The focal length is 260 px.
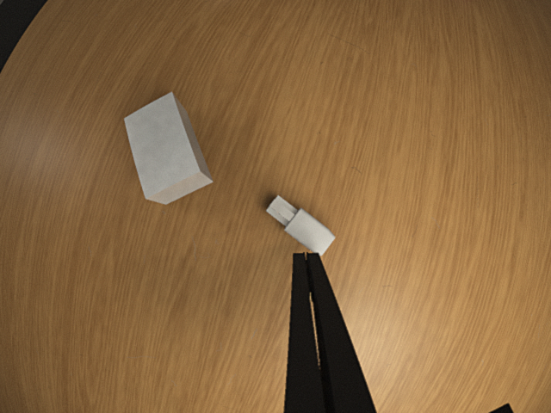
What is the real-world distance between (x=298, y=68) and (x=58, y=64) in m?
0.26

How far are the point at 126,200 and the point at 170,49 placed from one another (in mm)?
128

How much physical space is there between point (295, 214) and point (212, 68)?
12.6cm

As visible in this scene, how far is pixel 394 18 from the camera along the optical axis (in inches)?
7.06

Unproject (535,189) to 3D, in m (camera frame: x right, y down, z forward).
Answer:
(0.244, -0.016, 0.160)

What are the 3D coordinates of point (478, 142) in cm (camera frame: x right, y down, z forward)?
(16.6, -5.2, 16.5)

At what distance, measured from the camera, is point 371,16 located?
0.18 meters

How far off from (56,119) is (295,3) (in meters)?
0.24

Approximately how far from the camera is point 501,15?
18.4cm

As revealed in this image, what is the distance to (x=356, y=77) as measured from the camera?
0.17 m

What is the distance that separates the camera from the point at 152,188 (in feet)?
0.45

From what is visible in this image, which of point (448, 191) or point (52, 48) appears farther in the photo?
point (52, 48)

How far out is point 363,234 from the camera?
16.0 cm

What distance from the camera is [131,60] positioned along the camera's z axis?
0.18m

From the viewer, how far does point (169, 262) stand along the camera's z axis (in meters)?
0.16

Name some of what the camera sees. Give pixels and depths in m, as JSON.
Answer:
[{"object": "plug", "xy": [301, 225], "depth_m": 0.149}, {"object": "block", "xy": [166, 151], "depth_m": 0.138}]

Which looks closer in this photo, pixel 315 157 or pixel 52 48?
pixel 315 157

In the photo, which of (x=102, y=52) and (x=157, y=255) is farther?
(x=102, y=52)
